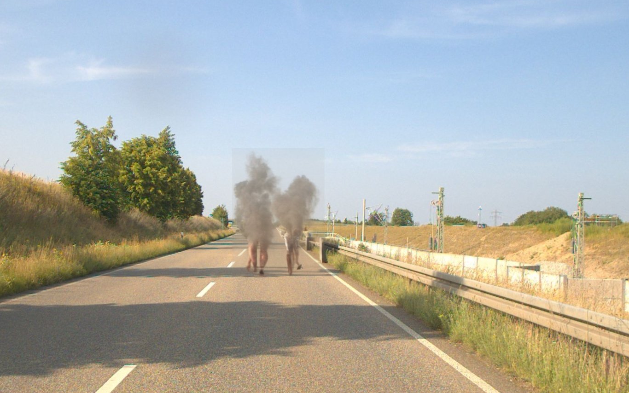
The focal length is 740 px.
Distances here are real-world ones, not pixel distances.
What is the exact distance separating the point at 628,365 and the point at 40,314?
9.53 metres

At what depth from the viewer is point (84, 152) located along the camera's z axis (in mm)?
47458

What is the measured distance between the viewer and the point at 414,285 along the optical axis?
1545 cm

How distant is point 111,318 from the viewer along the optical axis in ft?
39.1

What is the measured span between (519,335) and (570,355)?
133cm

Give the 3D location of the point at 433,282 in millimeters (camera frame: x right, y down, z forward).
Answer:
(2280, 1574, 14271)

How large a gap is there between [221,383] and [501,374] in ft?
9.89

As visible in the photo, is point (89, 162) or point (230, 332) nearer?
point (230, 332)

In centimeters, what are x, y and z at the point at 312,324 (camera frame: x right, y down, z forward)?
(-3, 193, 1168)

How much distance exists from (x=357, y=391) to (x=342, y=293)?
10.7 m

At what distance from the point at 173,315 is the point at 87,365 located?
183 inches

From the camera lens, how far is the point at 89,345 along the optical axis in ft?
30.3

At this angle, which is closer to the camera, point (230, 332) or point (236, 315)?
point (230, 332)

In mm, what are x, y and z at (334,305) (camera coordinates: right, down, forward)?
(403, 2066, 14701)

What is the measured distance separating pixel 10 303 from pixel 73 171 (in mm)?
34350

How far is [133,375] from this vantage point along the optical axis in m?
7.46

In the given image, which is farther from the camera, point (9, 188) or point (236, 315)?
point (9, 188)

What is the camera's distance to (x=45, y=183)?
139 feet

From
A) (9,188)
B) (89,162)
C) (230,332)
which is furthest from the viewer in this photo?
(89,162)

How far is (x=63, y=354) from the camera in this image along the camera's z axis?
857 cm

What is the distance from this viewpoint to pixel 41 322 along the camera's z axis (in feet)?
37.6

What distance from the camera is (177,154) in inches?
2997

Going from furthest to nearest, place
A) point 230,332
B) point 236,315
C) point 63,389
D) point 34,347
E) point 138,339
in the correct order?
point 236,315 → point 230,332 → point 138,339 → point 34,347 → point 63,389
